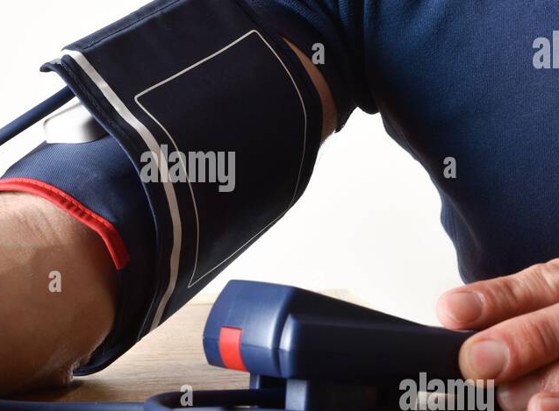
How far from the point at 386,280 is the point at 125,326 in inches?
76.2

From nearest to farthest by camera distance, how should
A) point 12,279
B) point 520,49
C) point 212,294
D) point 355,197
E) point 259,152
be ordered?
point 12,279
point 259,152
point 520,49
point 212,294
point 355,197

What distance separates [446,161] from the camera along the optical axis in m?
0.82

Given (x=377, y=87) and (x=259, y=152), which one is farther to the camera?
(x=377, y=87)

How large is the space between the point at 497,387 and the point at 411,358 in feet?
0.16

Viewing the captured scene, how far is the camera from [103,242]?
0.53 meters

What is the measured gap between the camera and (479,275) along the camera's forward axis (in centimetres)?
87

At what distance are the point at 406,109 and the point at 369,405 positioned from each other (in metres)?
0.41

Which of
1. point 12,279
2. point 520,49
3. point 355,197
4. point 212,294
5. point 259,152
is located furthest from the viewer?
point 355,197

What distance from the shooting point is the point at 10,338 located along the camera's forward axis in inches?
19.5

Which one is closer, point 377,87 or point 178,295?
point 178,295

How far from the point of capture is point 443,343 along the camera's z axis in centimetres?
47

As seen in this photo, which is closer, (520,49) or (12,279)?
(12,279)

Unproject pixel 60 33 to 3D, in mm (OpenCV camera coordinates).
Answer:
(-553, -435, 2437)

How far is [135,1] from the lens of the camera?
245 centimetres

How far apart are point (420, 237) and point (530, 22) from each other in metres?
1.70

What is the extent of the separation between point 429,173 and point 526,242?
121 millimetres

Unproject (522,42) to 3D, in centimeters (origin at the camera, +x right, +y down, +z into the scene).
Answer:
(19, -13, 78)

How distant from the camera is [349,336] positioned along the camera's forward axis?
45 cm

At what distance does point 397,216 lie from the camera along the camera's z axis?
8.04ft

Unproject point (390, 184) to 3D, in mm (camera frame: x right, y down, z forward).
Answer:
(270, -52, 2444)

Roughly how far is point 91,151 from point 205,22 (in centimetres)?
12

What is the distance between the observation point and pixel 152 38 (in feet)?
1.91
